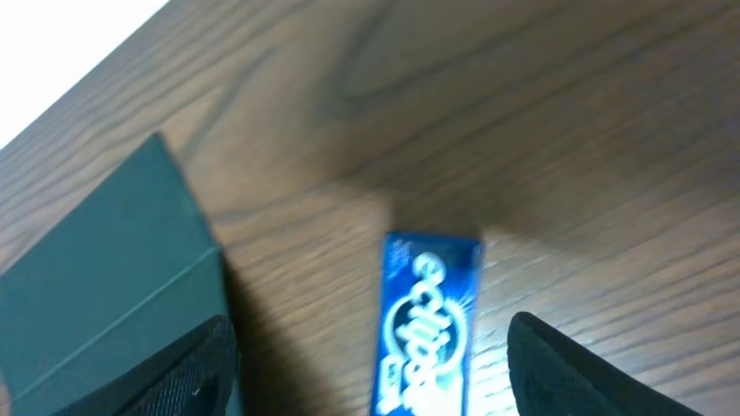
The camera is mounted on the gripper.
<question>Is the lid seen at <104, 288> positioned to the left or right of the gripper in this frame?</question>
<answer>Left!</answer>
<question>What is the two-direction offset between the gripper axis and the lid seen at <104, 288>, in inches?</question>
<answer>Move 6.3in left and 2.7in down.</answer>
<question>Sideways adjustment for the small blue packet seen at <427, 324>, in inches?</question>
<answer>Around 0.9in right.</answer>
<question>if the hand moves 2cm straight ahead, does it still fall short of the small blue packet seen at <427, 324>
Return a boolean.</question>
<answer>true</answer>
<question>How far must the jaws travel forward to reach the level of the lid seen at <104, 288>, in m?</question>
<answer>Still 0.112m.</answer>
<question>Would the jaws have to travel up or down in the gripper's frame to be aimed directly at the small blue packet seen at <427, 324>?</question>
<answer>It's down.</answer>
